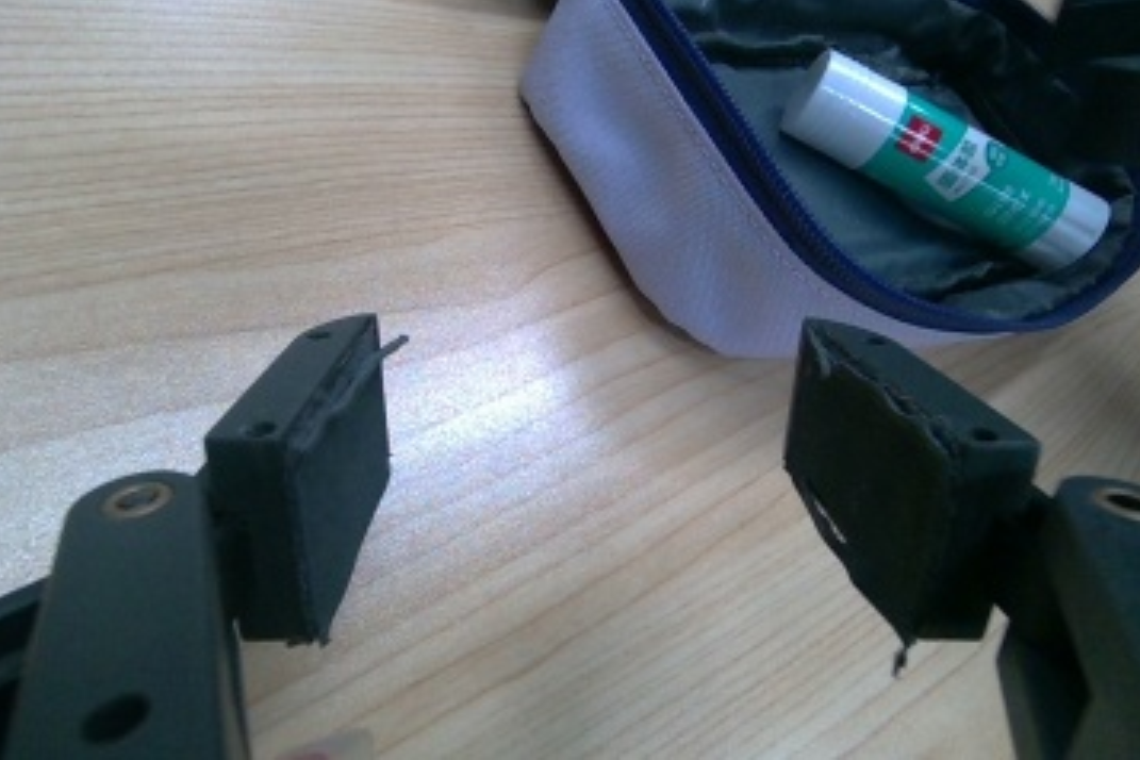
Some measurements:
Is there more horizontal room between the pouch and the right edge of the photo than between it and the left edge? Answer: no
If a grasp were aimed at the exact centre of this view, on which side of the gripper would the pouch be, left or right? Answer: right
